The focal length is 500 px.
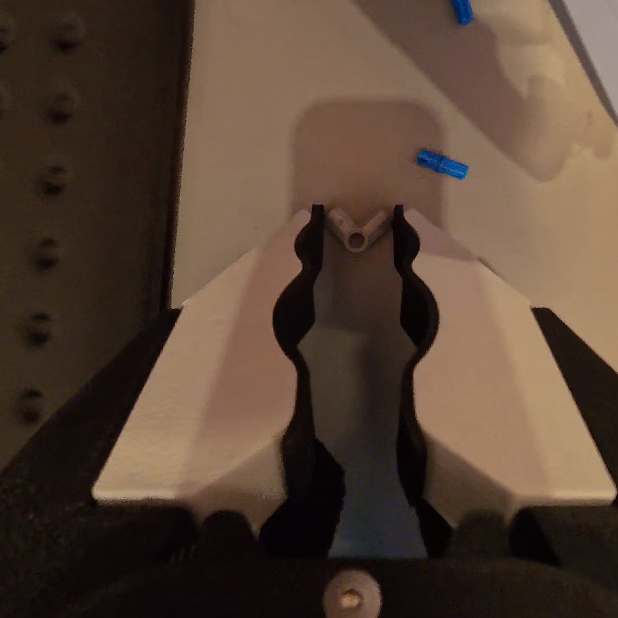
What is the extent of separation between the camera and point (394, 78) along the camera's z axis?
0.151 meters

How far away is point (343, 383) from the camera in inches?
6.16

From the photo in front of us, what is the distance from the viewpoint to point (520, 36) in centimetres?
14.2

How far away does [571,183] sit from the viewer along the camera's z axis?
0.459ft

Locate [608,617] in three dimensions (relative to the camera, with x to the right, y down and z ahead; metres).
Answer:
(0.030, 0.030, 0.049)

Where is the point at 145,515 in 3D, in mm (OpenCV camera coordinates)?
(-19, 24, 66)

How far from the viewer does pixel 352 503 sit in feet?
0.513

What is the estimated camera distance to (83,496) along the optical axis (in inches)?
2.70

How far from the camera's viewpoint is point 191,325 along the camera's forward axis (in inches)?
3.65

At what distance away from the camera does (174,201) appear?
16.7 centimetres

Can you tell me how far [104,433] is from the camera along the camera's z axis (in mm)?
76

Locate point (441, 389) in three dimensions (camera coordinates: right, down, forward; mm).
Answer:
(21, 12, 78)
